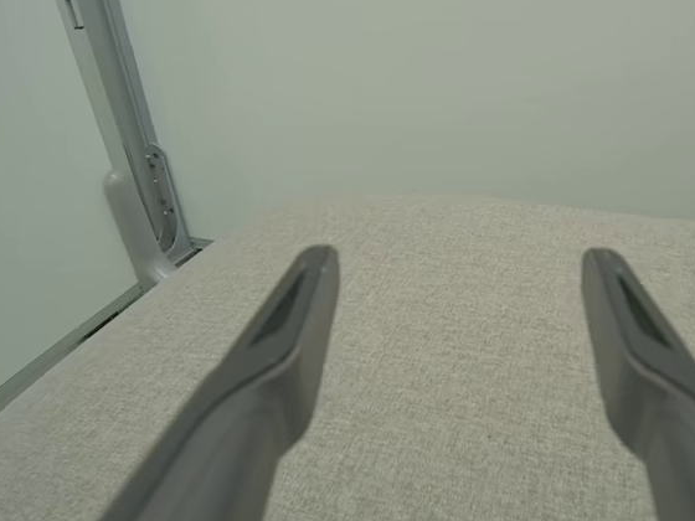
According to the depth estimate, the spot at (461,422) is 25.5 centimeters from the camera.
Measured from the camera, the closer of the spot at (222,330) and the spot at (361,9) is the spot at (222,330).
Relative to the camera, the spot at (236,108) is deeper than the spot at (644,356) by 78.8 centimeters.
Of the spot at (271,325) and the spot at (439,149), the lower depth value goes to the spot at (271,325).
